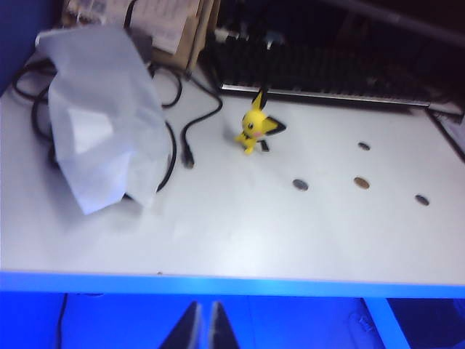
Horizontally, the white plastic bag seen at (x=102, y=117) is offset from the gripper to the left.
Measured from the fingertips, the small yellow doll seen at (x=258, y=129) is twelve inches away.
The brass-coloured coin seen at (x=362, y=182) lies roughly fifteen inches from the fingertips.
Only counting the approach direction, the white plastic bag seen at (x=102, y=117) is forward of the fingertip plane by ten inches.
